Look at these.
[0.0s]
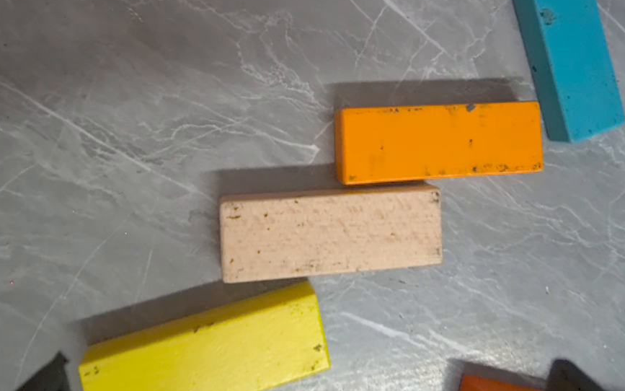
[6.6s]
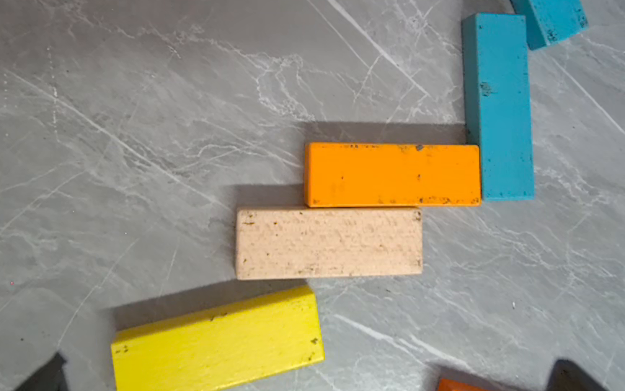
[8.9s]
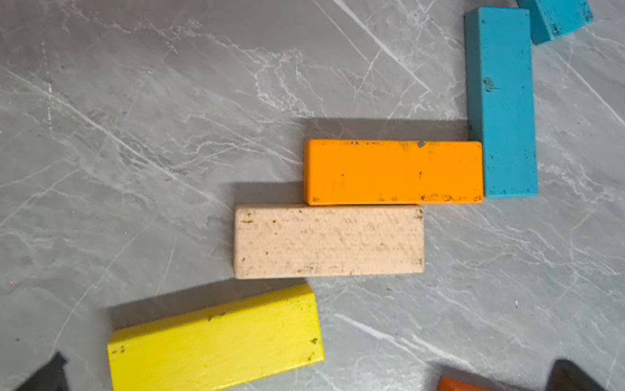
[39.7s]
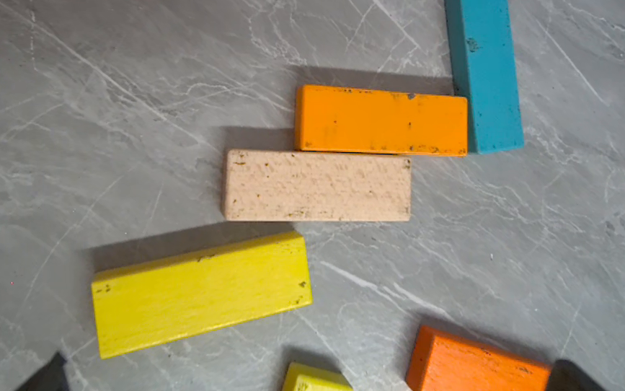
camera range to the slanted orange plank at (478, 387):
25.4 cm
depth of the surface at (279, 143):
22.8 cm
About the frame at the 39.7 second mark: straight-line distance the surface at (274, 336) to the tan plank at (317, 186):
6.8 cm
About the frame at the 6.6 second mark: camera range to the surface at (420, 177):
23.4 cm
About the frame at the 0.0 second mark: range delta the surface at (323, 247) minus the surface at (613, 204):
-3.7 cm
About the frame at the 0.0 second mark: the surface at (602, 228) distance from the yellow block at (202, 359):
18.4 cm
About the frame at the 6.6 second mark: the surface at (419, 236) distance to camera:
23.5 cm
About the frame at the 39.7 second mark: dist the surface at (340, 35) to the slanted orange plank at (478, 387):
17.5 cm
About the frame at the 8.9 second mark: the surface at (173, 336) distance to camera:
21.3 cm
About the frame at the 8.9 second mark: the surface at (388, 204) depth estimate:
23.1 cm
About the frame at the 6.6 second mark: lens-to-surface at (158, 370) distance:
21.6 cm
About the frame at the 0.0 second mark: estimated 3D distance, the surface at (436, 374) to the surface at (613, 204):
11.0 cm
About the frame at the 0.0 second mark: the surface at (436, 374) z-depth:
22.4 cm
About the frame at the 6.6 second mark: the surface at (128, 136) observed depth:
22.1 cm
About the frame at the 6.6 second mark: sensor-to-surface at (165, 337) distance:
21.6 cm
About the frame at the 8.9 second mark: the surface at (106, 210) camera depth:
21.8 cm
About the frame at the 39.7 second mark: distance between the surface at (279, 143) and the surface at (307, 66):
3.8 cm
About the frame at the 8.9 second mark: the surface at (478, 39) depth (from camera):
23.4 cm
